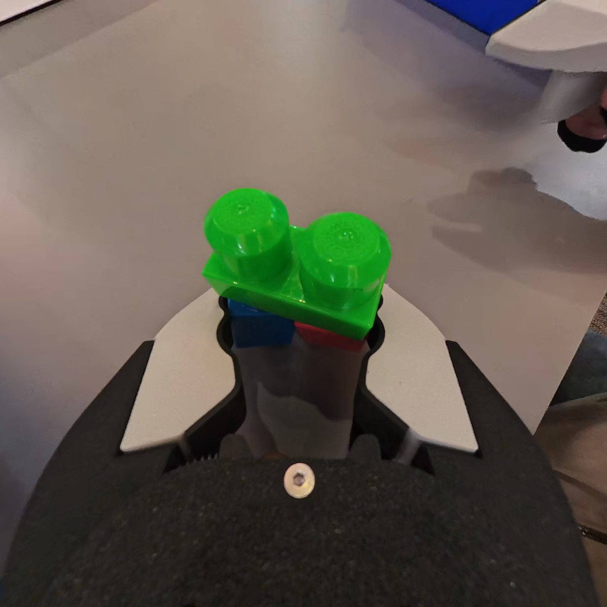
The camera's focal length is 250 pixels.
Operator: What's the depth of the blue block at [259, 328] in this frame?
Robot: about 0.116 m
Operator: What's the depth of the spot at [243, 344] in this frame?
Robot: about 0.129 m
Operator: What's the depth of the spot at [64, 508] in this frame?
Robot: about 0.049 m
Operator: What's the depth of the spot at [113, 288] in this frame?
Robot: about 0.162 m
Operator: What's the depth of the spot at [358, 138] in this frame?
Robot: about 0.211 m
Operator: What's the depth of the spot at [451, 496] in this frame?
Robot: about 0.047 m
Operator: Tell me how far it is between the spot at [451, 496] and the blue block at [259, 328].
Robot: about 0.087 m
